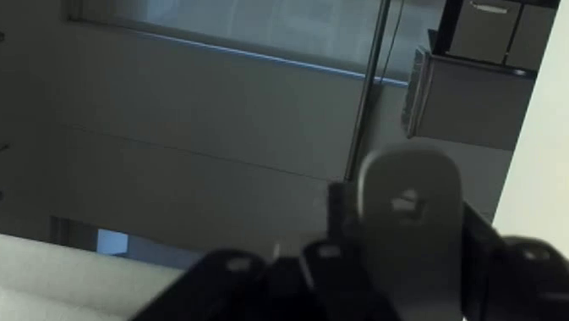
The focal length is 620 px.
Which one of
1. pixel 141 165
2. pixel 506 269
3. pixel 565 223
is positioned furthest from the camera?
pixel 141 165

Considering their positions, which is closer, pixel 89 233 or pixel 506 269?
pixel 506 269

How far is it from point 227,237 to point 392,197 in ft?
12.659

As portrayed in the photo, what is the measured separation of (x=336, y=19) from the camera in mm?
3422

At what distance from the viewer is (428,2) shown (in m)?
3.306

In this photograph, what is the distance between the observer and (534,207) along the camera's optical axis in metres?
0.755

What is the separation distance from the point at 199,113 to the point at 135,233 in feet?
3.121

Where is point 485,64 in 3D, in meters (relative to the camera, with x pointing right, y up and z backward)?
(0.915, 0.437, -2.830)

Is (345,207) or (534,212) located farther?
(534,212)

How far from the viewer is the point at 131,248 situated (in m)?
4.130

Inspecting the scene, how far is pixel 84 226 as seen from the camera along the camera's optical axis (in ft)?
13.507

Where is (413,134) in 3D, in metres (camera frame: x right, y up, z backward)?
(0.642, 0.132, -3.091)

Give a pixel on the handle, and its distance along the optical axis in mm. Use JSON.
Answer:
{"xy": [410, 279], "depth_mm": 151}

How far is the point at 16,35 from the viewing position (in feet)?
11.836

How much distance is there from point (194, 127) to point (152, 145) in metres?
0.293

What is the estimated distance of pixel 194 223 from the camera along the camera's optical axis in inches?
155.73

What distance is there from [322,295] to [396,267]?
0.169ft

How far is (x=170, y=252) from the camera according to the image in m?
4.091
